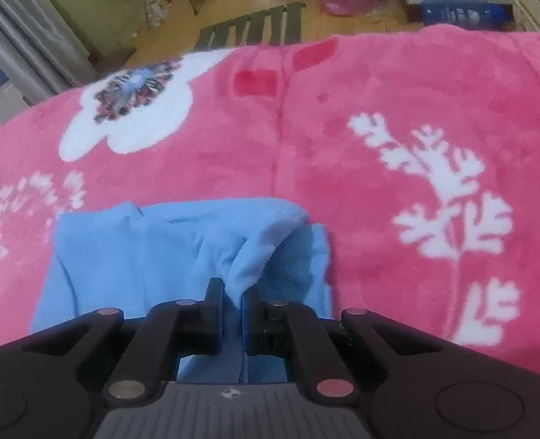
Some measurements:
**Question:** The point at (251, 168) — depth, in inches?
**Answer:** 10.2 in.

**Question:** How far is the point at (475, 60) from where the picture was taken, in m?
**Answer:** 0.239 m.

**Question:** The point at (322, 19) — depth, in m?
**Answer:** 1.223 m.

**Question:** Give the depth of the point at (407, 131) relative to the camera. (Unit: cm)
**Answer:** 22.9 cm.

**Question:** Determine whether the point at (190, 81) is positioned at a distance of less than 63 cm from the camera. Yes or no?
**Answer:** Yes.

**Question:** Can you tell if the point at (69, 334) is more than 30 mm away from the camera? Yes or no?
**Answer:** Yes.

